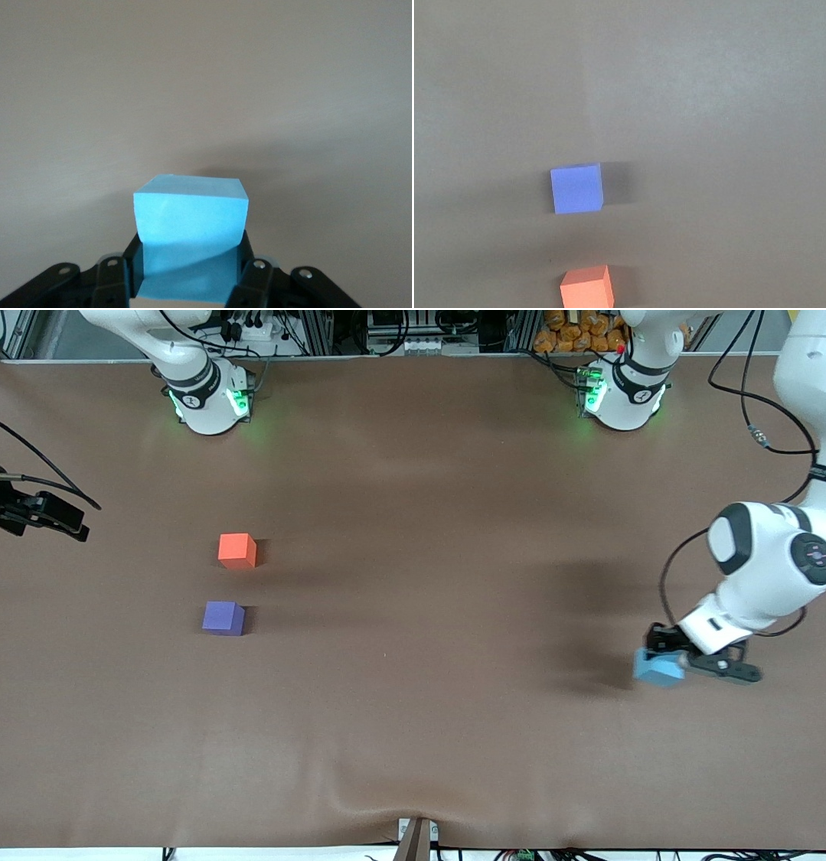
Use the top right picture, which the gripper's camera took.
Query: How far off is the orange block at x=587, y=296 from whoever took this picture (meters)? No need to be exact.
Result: 0.53 m
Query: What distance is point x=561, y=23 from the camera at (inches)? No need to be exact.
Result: 22 in
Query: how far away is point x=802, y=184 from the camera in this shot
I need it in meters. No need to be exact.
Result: 0.56 m
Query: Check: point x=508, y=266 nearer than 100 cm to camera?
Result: Yes
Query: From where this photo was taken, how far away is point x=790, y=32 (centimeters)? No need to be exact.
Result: 55 cm
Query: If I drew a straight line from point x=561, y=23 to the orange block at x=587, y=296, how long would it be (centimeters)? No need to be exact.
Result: 38 cm
